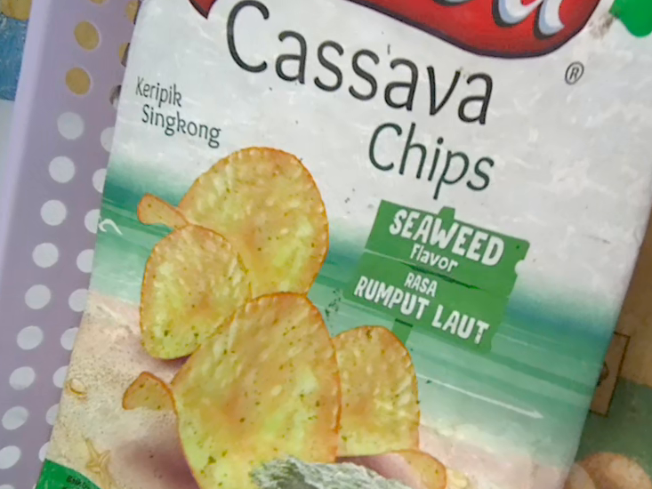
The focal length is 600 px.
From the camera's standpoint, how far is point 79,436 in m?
0.229

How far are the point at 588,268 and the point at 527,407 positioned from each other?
3.5 centimetres

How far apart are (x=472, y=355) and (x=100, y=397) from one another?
5.35 inches

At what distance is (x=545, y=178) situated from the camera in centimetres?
14.4

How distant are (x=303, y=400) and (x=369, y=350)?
2.5 cm

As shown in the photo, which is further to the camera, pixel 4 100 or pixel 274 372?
pixel 4 100

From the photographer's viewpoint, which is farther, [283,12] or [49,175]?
[49,175]

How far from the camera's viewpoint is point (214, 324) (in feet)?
0.641

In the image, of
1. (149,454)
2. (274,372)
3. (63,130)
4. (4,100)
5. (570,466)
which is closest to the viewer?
(570,466)

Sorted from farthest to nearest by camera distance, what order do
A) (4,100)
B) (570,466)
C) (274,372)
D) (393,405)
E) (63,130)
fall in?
(4,100) → (63,130) → (274,372) → (393,405) → (570,466)

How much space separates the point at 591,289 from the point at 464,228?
0.120 ft

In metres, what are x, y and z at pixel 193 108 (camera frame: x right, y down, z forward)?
(-0.036, -0.037, 0.206)

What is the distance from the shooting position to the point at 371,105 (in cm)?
17.3

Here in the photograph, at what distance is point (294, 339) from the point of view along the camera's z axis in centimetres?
17.8

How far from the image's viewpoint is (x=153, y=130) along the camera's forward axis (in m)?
0.215

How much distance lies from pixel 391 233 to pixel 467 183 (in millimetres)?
24

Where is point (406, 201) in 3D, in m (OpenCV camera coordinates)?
(0.022, -0.011, 0.165)

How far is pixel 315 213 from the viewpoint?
0.180 metres

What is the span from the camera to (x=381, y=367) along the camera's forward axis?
0.161 meters

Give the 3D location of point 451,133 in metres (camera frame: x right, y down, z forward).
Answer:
(0.033, -0.027, 0.160)

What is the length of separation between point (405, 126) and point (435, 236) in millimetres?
29

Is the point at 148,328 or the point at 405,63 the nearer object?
the point at 405,63

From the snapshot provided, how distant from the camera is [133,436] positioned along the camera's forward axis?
0.211m
